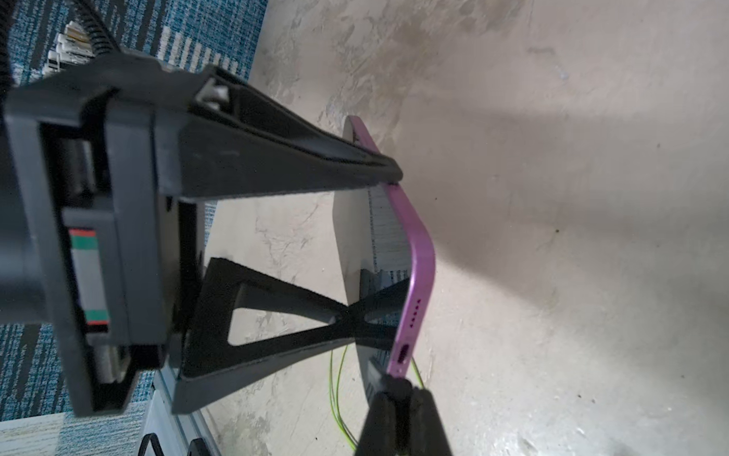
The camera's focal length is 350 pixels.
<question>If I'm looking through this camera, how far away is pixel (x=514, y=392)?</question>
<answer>17.2 centimeters</answer>
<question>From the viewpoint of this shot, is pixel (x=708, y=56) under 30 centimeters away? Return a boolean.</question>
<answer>True</answer>
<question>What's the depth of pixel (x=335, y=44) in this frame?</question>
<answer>35.6 centimeters</answer>
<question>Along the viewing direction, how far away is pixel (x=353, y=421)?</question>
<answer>25.6 centimeters</answer>
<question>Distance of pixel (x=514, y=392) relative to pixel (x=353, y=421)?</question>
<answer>12.9 centimeters</answer>
